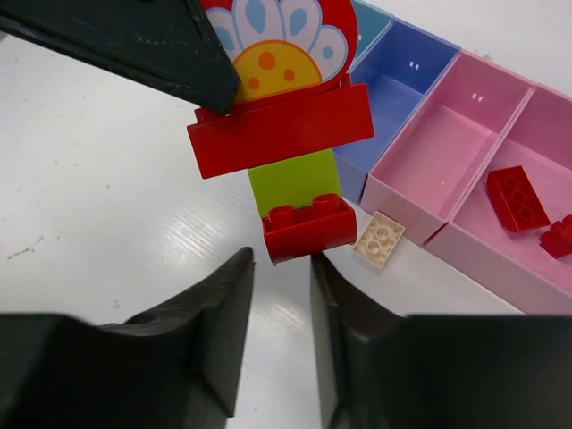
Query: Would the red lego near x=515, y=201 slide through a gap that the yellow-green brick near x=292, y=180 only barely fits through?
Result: no
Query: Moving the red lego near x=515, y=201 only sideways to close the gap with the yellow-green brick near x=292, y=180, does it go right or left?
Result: left
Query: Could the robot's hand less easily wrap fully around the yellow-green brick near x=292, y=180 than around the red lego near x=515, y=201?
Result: no
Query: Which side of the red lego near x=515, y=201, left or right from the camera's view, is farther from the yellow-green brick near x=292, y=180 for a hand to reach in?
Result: right
